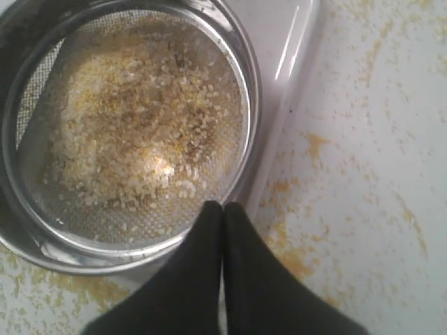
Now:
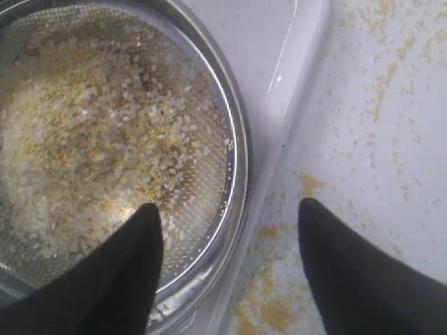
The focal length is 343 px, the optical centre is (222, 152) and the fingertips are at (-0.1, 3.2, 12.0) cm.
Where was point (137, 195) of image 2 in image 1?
[168, 149]
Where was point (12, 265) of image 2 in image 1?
[59, 212]
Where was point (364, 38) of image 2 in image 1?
[351, 24]
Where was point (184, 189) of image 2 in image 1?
[207, 145]
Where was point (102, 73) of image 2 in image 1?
[146, 52]
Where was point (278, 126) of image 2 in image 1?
[285, 91]
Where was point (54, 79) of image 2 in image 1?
[111, 54]
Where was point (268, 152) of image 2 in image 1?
[277, 114]
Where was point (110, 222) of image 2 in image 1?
[145, 170]
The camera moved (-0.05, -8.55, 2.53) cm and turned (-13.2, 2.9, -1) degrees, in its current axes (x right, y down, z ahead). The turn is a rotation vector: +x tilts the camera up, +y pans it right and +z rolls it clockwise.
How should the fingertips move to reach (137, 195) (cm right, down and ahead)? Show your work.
Match in image 1: (168, 149)
Lens distortion: small
With the camera's turn undone = (168, 149) rotated by (13.2, -2.9, 1) degrees = (149, 67)
Disparity in y = 67 - 195 = -128 px
Pixels from centre = 67 - 152 = -85 px
Depth = (focal length · move down - pixels from centre · move ahead) / disparity = (343 · (-8.55) - (-85) · 2.53) / (-128) = (-2932.65 - (-215.05)) / (-128) = -2717.6 / (-128) = 21.2 cm
Right of the camera = (x - centre x) · depth / focal length = (137 - 222) · 21.2 / 343 = -5.3 cm
Down from the camera = (y - centre y) · depth / focal length = (195 - 152) · 21.2 / 343 = 2.7 cm
From the fingertips = (right, down, depth) - fingertips = (-5.3, 2.7, 21.2) - (-0.1, 3.2, 12.0) = (-5.2, -0.5, 9.2) cm
Would closing now pinch that exact spot? no
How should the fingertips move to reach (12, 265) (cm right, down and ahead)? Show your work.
Match in image 1: (59, 212)
Lens distortion: small
With the camera's turn undone = (59, 212) rotated by (13.2, -2.9, 1) degrees = (39, 130)
Disparity in y = 130 - 265 = -135 px
Pixels from centre = 130 - 152 = -22 px
Depth = (focal length · move down - pixels from centre · move ahead) / disparity = (343 · (-8.55) - (-22) · 2.53) / (-135) = (-2932.65 - (-55.66)) / (-135) = -2876.99 / (-135) = 21.3 cm
Right of the camera ≈ -12.9 cm
Down from the camera ≈ 6.9 cm
From the fingertips = (right, down, depth) - fingertips = (-12.9, 6.9, 21.3) - (-0.1, 3.2, 12.0) = (-12.8, 3.7, 9.3) cm
Would closing now pinch that exact spot? no
